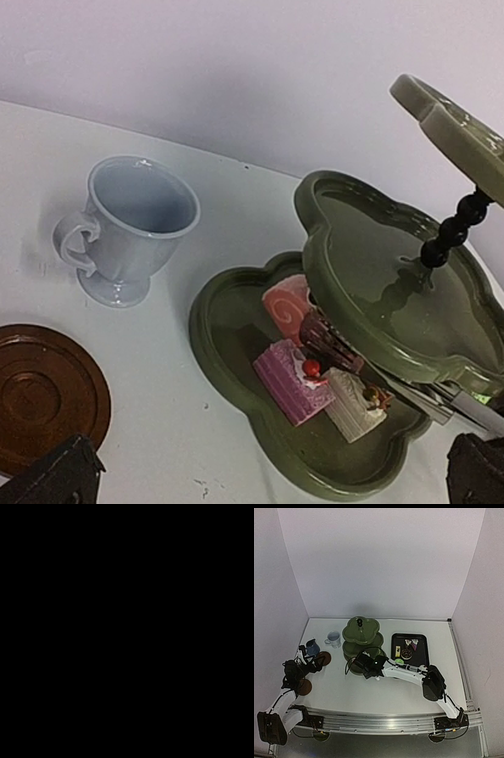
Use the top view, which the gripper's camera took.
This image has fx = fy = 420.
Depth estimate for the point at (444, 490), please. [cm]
about 34.2cm
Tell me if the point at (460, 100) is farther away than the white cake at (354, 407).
yes
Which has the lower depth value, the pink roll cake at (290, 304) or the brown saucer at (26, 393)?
the brown saucer
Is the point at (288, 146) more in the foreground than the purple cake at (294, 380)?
no
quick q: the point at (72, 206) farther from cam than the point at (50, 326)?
yes
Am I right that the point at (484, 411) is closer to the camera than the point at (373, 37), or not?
yes
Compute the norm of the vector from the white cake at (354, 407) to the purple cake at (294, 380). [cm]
about 6.3cm
